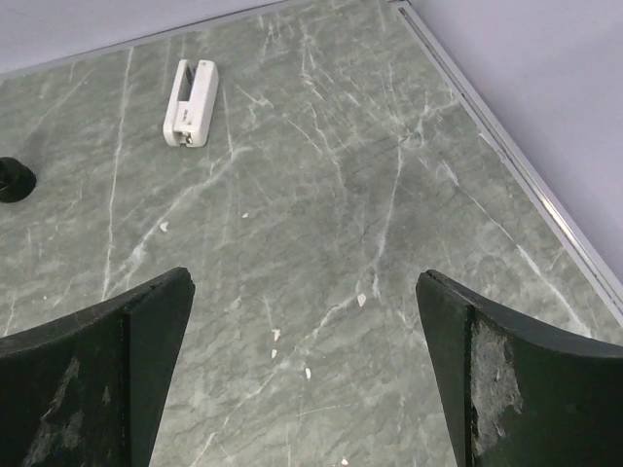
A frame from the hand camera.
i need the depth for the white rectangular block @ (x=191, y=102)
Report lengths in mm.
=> 384 mm
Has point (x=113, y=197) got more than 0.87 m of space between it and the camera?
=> No
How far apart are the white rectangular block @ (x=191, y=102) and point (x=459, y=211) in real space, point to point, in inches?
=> 11.3 in
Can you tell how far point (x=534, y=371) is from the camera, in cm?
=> 7.5 cm
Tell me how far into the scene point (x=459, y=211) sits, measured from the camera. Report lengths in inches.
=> 14.4 in
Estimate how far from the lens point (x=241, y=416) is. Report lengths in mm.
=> 291 mm
